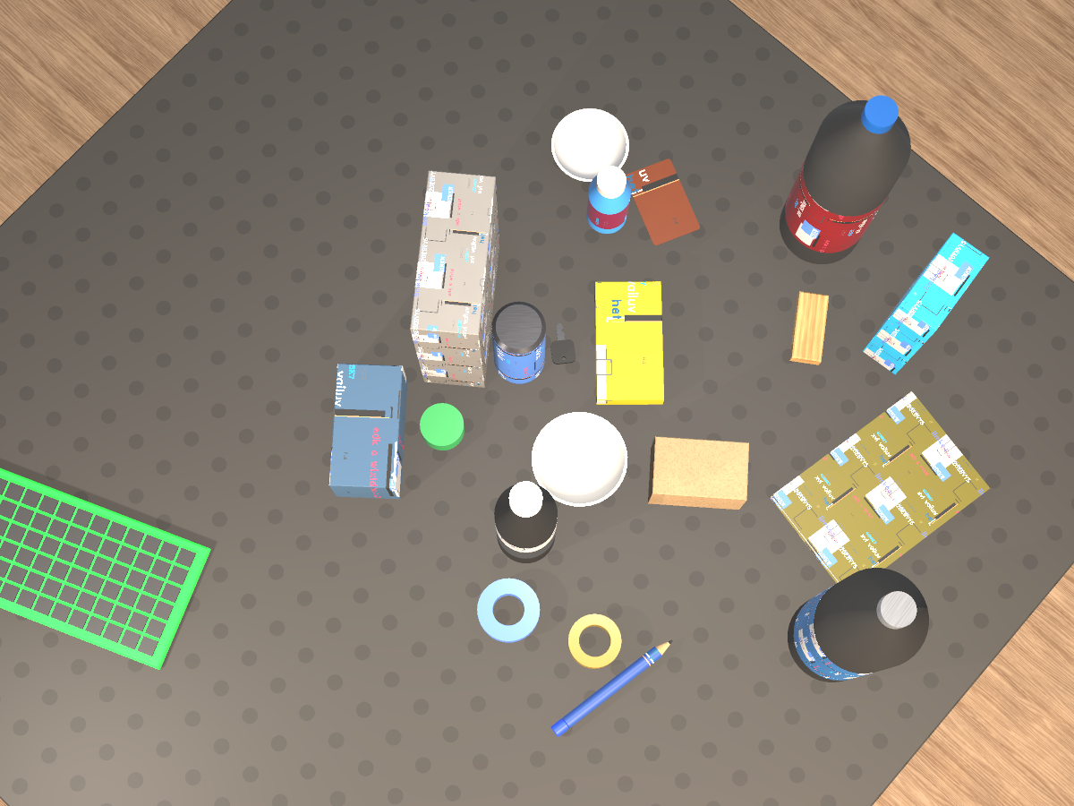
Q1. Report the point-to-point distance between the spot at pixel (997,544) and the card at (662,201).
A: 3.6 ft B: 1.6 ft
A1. B

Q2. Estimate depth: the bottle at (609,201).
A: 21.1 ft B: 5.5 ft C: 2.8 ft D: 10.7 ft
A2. B

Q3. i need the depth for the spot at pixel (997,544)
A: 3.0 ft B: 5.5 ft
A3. B

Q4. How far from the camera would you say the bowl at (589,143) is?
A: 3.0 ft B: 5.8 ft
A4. B

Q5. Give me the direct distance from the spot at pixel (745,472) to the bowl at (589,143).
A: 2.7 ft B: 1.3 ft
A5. B

